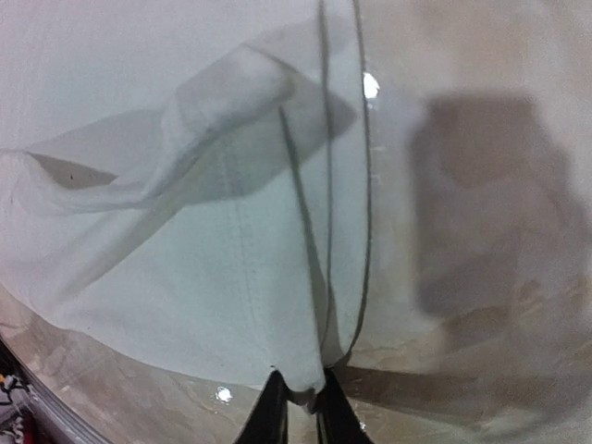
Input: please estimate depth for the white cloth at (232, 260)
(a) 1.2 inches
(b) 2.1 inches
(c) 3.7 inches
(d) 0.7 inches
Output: (c)
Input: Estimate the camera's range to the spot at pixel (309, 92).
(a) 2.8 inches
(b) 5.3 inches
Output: (a)
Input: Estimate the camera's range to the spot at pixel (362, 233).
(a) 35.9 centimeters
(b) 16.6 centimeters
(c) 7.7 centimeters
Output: (c)
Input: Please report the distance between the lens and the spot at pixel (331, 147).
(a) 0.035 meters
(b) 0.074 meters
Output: (b)
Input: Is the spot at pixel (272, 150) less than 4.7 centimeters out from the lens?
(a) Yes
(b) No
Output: (b)
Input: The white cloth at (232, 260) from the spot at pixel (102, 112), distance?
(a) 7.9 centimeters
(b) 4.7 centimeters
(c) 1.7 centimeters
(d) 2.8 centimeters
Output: (a)
